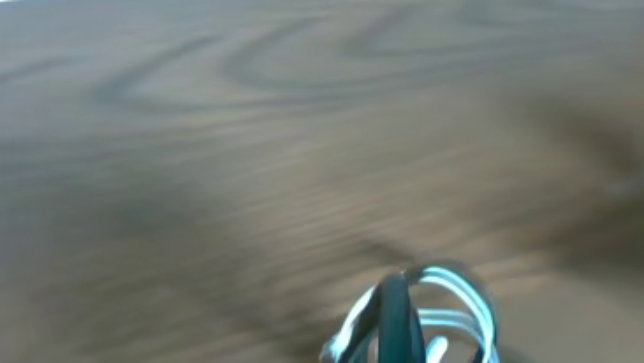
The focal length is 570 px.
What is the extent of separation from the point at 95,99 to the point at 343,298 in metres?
0.221

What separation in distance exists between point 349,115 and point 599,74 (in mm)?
278

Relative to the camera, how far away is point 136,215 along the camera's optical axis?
0.384 metres

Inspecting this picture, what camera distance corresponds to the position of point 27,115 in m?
0.412

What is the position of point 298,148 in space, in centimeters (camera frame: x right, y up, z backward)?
(-1.5, 2.3, -43.5)

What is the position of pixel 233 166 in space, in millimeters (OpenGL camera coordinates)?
(-60, 10, -417)

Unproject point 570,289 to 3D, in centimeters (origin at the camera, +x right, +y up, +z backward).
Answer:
(18.9, -8.2, -40.7)

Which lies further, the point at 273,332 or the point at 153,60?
the point at 153,60

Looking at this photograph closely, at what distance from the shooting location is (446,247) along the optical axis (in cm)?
40.9

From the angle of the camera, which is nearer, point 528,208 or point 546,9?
point 528,208

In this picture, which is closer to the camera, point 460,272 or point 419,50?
point 460,272

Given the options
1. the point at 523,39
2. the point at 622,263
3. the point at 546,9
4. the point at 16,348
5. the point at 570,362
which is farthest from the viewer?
the point at 546,9

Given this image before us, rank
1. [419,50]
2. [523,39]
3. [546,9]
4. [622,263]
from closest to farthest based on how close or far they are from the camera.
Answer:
[622,263]
[419,50]
[523,39]
[546,9]

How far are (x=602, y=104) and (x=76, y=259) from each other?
18.26 inches

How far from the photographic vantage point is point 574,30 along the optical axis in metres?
0.582

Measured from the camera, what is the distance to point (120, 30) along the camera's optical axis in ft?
1.533

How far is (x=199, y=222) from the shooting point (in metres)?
0.389

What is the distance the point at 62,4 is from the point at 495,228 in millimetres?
366

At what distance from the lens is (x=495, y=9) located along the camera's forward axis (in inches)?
22.61

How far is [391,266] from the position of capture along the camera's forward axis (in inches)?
15.47

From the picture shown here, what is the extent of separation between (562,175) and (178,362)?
0.334 m

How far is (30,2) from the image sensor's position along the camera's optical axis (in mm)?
466

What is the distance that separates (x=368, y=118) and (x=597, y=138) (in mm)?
218
